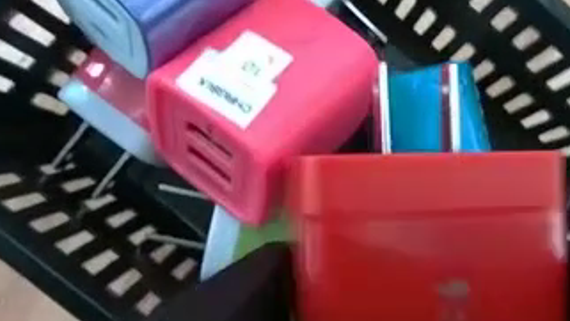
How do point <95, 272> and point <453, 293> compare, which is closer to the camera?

Point <453, 293> is closest.

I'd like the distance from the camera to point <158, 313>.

The depth is 7.8 centimetres.

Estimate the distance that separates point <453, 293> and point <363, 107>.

Around 5.1 centimetres.

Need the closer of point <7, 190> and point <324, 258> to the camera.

Point <324, 258>, by the look of it.

